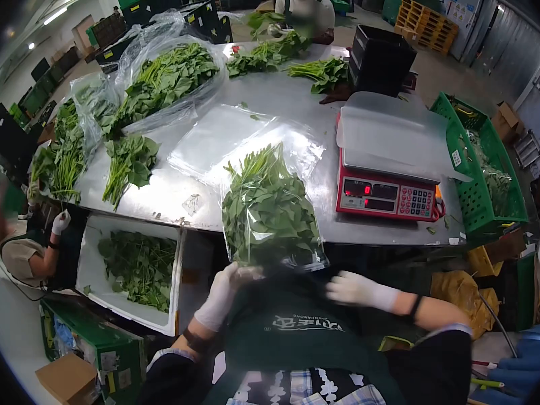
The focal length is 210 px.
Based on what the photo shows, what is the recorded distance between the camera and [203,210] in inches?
21.52

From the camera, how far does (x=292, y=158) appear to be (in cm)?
59.0

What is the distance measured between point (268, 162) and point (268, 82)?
1.581ft

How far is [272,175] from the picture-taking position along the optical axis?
0.498 m

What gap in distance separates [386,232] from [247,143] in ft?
1.570

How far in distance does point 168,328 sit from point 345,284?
2.025 feet

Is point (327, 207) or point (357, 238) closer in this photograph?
point (357, 238)

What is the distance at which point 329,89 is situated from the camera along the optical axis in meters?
0.704

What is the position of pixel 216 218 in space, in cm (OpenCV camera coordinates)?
(-14.1, 4.3, 53.8)

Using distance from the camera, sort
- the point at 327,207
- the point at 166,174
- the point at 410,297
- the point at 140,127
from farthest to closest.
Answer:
the point at 140,127 > the point at 166,174 > the point at 327,207 > the point at 410,297

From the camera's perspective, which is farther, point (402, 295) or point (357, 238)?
point (357, 238)

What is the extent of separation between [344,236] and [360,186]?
13.1 centimetres

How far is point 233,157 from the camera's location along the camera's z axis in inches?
23.27

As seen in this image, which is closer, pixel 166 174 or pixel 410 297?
pixel 410 297

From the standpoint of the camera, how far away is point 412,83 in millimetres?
689

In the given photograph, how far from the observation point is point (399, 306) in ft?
1.163

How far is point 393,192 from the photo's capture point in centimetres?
46.9

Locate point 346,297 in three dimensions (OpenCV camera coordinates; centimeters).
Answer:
(16.7, 21.2, 40.3)

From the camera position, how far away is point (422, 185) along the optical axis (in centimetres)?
45.7

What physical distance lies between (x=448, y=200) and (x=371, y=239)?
35.4 centimetres

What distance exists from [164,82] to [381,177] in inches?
34.54

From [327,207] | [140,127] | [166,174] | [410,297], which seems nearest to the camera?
[410,297]

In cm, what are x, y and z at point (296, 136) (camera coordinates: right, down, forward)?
(8.2, -20.5, 62.0)
